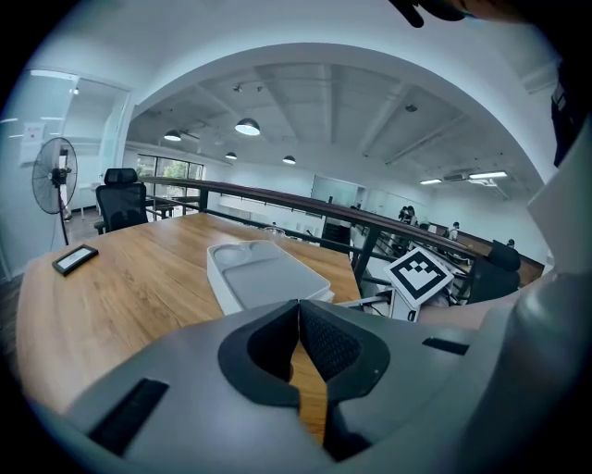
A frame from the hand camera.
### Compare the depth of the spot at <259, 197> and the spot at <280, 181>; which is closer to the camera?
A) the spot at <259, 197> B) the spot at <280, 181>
A

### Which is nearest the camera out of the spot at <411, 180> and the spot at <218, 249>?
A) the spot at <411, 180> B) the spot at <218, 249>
B

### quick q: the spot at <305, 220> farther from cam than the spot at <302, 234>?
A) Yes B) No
A

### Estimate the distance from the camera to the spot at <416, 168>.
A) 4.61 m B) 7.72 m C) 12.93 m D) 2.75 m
A

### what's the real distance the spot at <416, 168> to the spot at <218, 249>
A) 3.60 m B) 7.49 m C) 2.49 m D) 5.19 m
B

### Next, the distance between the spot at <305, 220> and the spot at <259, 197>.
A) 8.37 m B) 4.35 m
B

